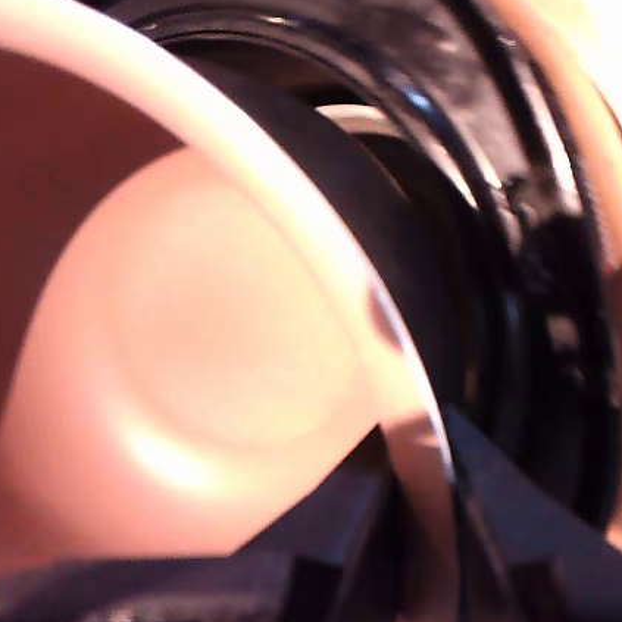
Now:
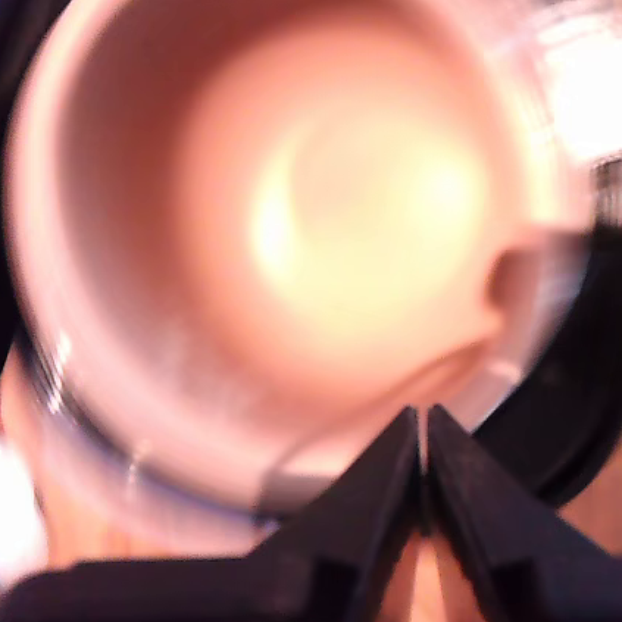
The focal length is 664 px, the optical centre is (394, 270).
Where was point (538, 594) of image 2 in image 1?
on the gripper
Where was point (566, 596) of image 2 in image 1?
on the gripper
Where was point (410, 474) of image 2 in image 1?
on the gripper
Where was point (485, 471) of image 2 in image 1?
on the gripper
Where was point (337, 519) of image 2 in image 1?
on the gripper
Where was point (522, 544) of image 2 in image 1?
on the gripper
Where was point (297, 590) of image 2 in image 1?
on the gripper
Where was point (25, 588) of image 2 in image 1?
on the gripper
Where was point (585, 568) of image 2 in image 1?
on the gripper
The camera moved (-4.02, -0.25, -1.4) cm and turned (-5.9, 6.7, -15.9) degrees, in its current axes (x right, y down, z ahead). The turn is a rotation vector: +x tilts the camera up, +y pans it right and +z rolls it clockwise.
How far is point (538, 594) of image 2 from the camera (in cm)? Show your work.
In image 1: it moves with the camera, so can't triangulate
Estimated depth ≈ 5.4 cm
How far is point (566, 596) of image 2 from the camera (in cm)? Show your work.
In image 1: it moves with the camera, so can't triangulate
Estimated depth ≈ 5.3 cm
